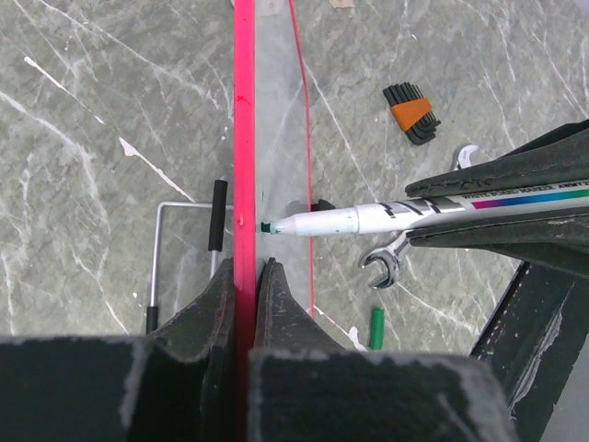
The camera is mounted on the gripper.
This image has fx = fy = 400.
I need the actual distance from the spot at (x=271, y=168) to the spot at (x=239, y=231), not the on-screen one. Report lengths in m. 0.042
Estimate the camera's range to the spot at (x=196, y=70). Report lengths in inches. 15.8
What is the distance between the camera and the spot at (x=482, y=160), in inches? 19.8
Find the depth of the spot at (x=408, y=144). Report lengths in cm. 47.1
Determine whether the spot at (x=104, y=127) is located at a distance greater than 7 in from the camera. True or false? True
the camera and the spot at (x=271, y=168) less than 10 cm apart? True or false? False
